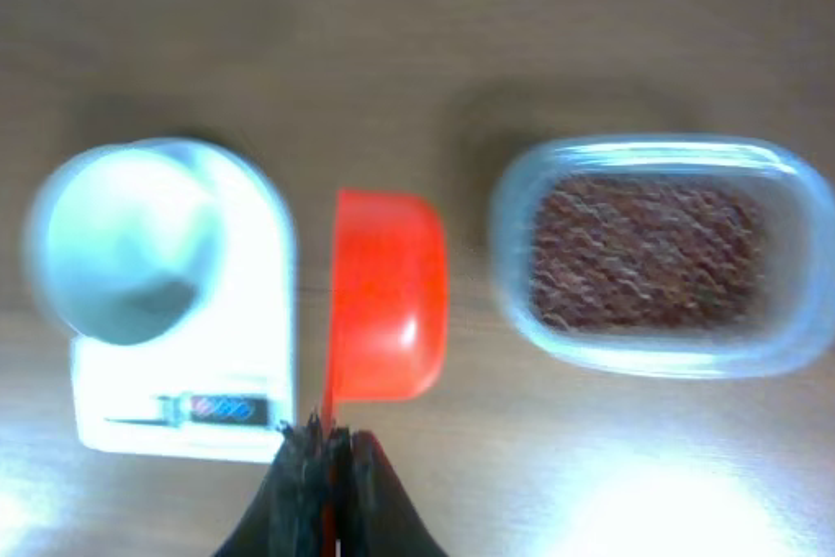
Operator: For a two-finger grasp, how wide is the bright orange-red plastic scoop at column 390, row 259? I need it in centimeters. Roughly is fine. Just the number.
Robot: 3
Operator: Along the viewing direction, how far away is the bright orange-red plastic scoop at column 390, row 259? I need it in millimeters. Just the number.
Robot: 125
